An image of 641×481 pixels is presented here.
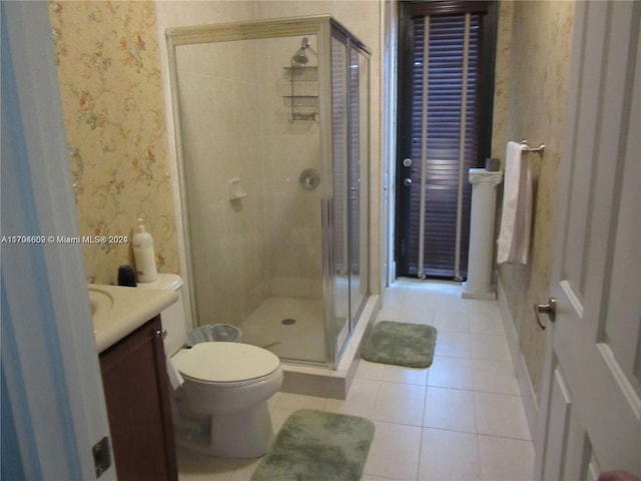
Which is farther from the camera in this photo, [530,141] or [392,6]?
[392,6]

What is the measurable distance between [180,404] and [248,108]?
5.61 ft

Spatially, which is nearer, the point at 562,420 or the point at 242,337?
the point at 562,420

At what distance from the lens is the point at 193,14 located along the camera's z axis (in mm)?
2467

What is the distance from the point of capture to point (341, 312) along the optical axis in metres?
2.79

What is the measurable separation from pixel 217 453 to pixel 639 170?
76.1 inches

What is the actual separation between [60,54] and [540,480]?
1.98 metres

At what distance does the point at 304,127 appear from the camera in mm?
2725

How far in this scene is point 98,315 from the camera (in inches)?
50.6

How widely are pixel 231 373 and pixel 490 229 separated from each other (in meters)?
2.51

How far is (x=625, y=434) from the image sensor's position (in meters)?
0.73

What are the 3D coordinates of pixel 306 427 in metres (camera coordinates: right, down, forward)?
(-0.06, 0.87, 2.22)

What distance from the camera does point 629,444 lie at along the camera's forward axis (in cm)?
72

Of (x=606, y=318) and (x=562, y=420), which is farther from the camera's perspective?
(x=562, y=420)

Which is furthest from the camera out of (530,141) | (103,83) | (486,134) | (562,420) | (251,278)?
(486,134)

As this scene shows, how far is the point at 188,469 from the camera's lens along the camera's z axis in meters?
2.00

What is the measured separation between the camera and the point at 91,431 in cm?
67

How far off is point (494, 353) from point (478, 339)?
0.69 feet

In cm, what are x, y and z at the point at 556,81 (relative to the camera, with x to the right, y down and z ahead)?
(96, -64, 193)

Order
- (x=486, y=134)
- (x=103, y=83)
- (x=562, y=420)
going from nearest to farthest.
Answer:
(x=562, y=420) < (x=103, y=83) < (x=486, y=134)

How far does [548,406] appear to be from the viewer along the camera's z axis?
1281mm

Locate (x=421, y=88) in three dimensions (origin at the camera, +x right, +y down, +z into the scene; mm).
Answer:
(812, -1224, 3848)

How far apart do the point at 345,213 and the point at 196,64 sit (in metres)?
1.14
